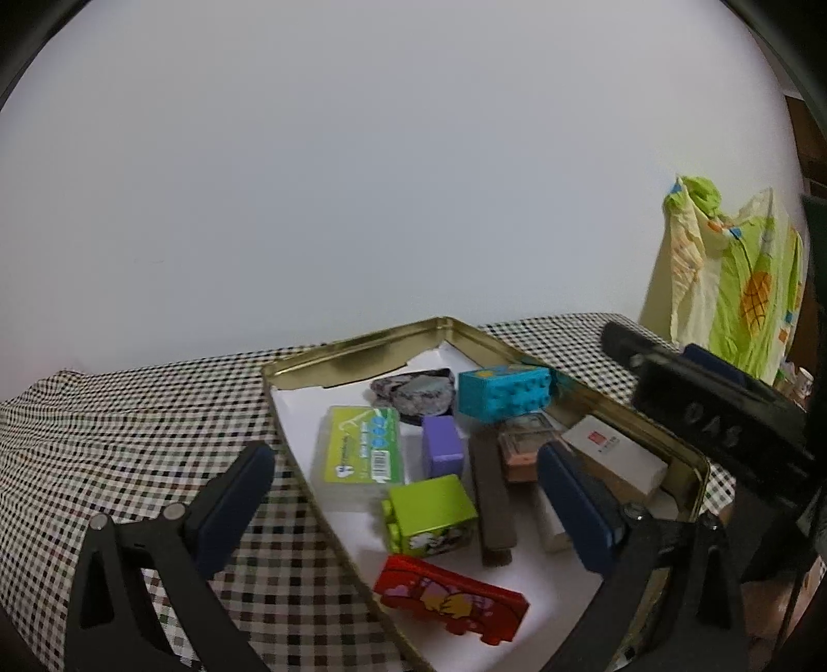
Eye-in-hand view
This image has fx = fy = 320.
Operator: Give your best guess for how wide the green packet at (363, 446) is. Answer in centimeters. Return JSON.
Robot: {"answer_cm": 4.3}
Operator: Of the green block at (429, 516) and the green packet at (363, 446), which lies nearer to the camera? Return JSON.
Robot: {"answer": "green block"}
